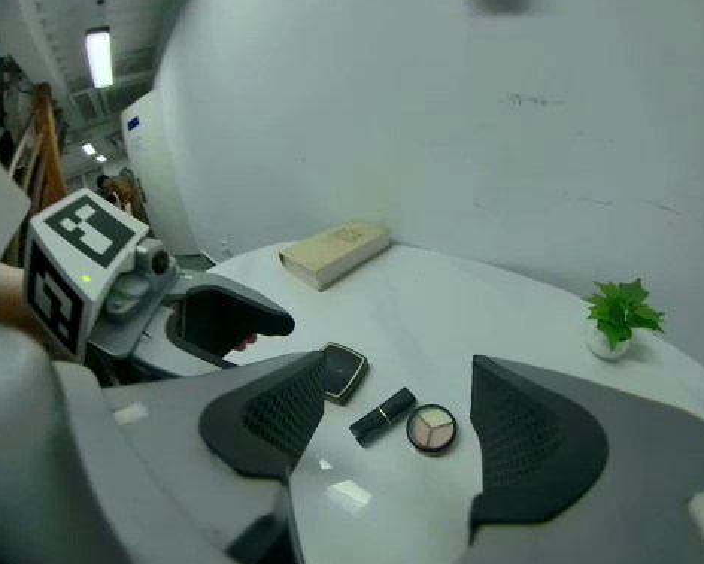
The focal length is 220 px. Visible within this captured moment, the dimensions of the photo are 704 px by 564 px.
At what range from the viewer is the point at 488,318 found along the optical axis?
0.994ft

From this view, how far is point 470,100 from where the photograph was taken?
269mm

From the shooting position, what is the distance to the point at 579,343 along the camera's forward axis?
21.5 centimetres

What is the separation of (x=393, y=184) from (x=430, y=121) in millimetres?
161

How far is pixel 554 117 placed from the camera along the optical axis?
0.197 metres

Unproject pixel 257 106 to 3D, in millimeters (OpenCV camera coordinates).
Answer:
(-365, -596, 652)

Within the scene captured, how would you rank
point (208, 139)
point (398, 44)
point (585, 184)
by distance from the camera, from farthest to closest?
point (208, 139) > point (398, 44) > point (585, 184)

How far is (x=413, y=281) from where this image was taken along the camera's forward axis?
1.375 ft

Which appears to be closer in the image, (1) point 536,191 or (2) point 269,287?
(1) point 536,191

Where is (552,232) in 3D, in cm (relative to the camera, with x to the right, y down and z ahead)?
(34.8, -8.0, 29.0)

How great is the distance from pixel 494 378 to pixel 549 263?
1.333ft

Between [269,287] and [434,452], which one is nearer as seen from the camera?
[434,452]

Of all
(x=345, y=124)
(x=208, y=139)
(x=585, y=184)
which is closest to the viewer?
(x=585, y=184)

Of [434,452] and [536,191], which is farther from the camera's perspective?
[536,191]

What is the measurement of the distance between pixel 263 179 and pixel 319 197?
35.2 cm

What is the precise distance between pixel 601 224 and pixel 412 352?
14.94 inches

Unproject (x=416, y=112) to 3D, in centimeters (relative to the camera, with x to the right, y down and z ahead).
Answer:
(11.1, -32.1, 34.3)

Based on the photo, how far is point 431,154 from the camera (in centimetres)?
37.2

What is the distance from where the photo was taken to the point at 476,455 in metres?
0.174

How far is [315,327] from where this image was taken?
370mm

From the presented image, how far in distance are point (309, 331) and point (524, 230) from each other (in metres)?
0.416

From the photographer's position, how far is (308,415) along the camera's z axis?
0.282 feet

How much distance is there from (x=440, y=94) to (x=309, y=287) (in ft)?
1.464
